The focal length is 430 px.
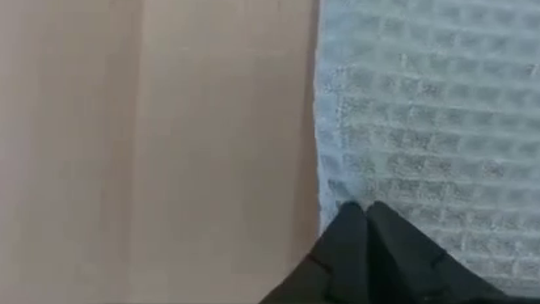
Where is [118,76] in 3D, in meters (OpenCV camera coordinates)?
(-0.039, -0.020, 0.116)

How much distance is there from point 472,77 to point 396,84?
0.066 ft

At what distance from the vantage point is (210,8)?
11.2 centimetres

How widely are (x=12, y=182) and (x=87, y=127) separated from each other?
0.99 inches

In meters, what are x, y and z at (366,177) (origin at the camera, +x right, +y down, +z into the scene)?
(0.025, 0.007, 0.110)

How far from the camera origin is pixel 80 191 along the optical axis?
0.12 meters

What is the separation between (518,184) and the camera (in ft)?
0.36

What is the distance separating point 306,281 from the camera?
0.215 feet

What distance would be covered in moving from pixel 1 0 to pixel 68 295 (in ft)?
0.26

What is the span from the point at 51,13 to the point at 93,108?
0.085 feet

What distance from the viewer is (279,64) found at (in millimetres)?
113

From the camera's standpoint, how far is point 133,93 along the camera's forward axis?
11.6cm

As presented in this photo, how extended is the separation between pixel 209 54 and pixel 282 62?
0.063 ft

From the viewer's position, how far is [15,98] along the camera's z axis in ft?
0.39

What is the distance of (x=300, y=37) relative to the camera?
0.11 m

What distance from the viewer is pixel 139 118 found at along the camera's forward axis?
117 mm

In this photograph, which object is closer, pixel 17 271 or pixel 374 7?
pixel 374 7

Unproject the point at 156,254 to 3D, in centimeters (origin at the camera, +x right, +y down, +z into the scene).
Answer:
(-3.1, 2.8, 12.2)
